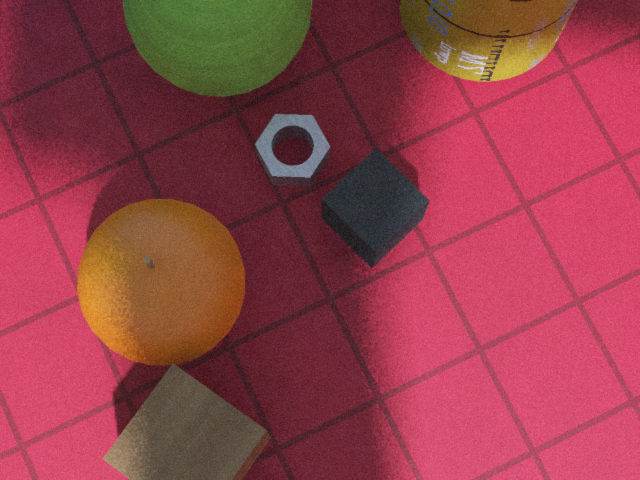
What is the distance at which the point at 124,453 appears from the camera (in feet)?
1.300

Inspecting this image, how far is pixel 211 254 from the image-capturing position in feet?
1.322

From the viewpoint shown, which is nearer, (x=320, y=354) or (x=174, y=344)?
(x=174, y=344)

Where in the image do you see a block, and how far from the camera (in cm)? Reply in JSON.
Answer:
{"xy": [186, 435], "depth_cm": 39.8}

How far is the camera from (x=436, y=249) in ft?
1.494

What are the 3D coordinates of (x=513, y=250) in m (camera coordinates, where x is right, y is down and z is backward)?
(0.077, 0.004, -0.455)

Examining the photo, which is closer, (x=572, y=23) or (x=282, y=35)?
(x=282, y=35)

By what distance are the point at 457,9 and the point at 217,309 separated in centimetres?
13.7

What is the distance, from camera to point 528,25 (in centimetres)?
41.5

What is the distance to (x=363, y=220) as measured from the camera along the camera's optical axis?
1.405 feet

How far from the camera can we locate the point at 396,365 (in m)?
0.444

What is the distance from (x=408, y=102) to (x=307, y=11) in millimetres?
62

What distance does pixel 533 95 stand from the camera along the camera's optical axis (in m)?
0.471

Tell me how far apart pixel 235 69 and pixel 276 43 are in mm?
18

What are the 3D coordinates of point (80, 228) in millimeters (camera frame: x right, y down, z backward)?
(-95, -5, -457)

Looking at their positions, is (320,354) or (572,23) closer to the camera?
(320,354)

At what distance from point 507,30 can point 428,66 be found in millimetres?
61

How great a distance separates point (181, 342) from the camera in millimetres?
403
